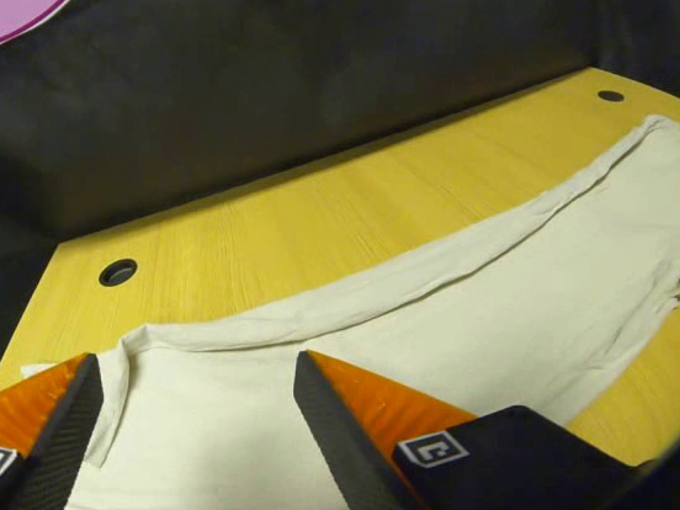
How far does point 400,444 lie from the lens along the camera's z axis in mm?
94

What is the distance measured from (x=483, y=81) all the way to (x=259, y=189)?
1.355 feet

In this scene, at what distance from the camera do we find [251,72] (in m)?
0.398

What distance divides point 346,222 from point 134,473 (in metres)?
0.340

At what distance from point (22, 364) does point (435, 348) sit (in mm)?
397

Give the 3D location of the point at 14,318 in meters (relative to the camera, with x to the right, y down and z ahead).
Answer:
(-0.507, 0.148, 0.476)

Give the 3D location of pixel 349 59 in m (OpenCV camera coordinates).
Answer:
(0.028, -0.267, 0.437)

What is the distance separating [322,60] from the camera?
16.71 inches

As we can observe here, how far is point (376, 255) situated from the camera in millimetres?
378

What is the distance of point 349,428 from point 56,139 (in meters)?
0.458

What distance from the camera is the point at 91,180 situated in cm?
41.3

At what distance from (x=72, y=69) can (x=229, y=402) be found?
1.321ft

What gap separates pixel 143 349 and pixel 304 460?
0.604ft

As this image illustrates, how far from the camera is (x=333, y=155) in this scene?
1.850 ft

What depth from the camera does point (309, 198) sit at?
1.607 feet

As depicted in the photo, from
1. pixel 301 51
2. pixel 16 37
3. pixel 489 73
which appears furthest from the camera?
pixel 489 73

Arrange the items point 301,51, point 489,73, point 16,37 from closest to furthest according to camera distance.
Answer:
point 16,37 < point 301,51 < point 489,73

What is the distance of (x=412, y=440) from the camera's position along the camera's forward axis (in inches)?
3.74

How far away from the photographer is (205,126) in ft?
1.398

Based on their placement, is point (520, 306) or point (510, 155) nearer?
point (520, 306)

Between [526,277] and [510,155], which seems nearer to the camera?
[526,277]

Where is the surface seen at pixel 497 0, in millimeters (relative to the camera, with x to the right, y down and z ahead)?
(292, -404, 464)
